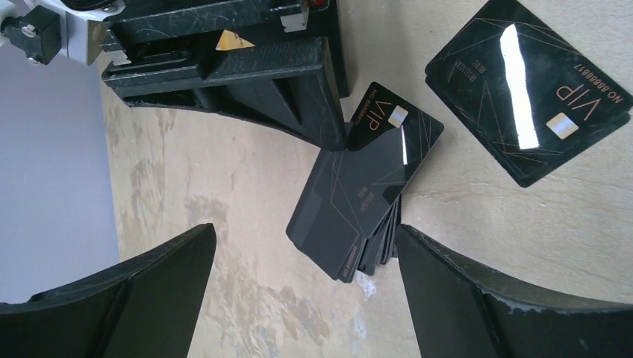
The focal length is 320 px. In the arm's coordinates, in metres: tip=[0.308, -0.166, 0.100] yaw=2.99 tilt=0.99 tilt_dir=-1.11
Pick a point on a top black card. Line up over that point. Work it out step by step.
Top black card: pixel (537, 102)
Going straight down, the gripper lands at: (379, 213)
Offset right in the image ~ 0.077 m
Offset up in the image ~ 0.064 m
Image right, in the arm's axes = (cos(yaw), sin(yaw)) = (cos(2.99), sin(2.99)) = (-0.989, 0.151)
Image up, in the arm's axes = (-sin(yaw), cos(yaw)) = (-0.151, -0.989)
Move = offset right * image right + offset up * image up = 0.077 * (-0.989, 0.151) + 0.064 * (-0.151, -0.989) = (-0.086, -0.052) m
Goal = tip + move = (0.308, -0.166) + (-0.086, -0.052) = (0.222, -0.218) m
Distance to move = sqrt((-0.086)**2 + (-0.052)**2) = 0.100 m
Lined up before moving (within 0.02 m)? 0.100 >= 0.02, so no
